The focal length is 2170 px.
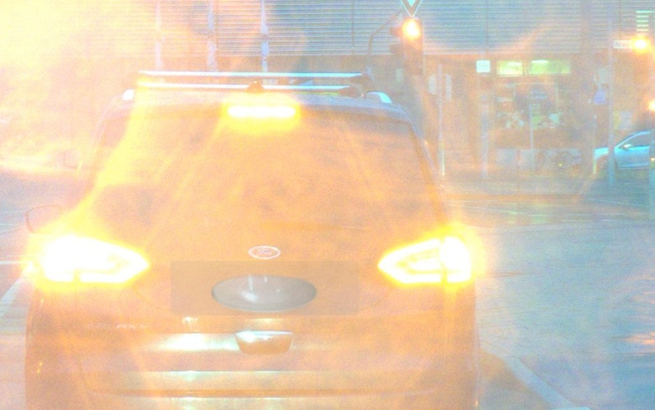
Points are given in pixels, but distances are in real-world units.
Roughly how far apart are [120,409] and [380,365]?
38.8 inches

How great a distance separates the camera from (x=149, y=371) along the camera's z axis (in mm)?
8097

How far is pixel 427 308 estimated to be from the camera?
26.8 ft

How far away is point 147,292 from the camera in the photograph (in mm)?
8179

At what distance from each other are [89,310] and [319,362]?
0.88 meters

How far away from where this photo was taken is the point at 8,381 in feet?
26.5

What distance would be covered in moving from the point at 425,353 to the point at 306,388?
0.46m

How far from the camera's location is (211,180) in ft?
26.7

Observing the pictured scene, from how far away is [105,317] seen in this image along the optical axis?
321 inches

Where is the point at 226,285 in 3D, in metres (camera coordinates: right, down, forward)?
(-0.38, 0.30, 8.13)

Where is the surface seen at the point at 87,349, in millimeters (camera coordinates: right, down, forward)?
(-893, 533, 8110)

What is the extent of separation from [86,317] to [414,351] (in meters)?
1.23

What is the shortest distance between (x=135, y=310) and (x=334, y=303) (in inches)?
29.2

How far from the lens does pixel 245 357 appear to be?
8139 mm

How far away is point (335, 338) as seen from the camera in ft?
26.6

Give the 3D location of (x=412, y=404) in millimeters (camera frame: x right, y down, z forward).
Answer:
(318, 745, 8168)

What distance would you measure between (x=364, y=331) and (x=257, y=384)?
0.46 meters

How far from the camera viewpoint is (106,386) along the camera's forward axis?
8112 mm
